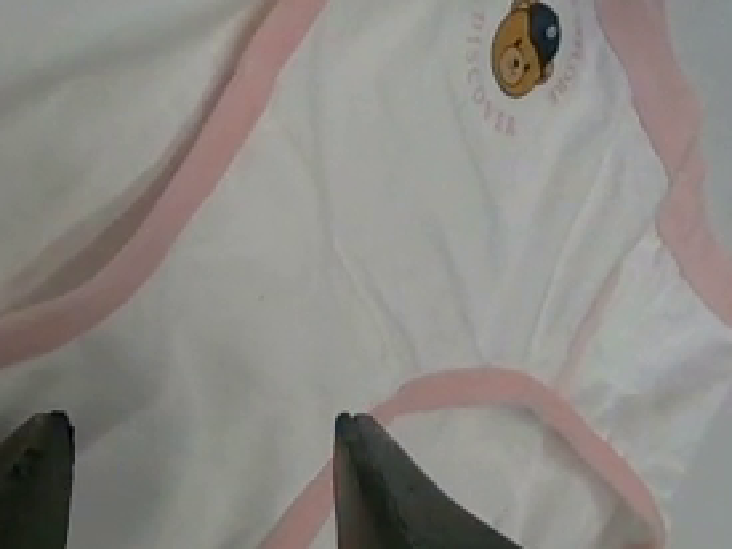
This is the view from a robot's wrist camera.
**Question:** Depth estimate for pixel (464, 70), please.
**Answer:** Estimated at 226 mm.

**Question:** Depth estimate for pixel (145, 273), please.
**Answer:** Estimated at 172 mm.

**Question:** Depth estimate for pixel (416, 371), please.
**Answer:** Estimated at 233 mm.

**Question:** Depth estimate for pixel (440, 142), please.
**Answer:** Estimated at 224 mm.

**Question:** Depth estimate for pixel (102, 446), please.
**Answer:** Estimated at 172 mm.

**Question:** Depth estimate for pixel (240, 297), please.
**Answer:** Estimated at 189 mm.

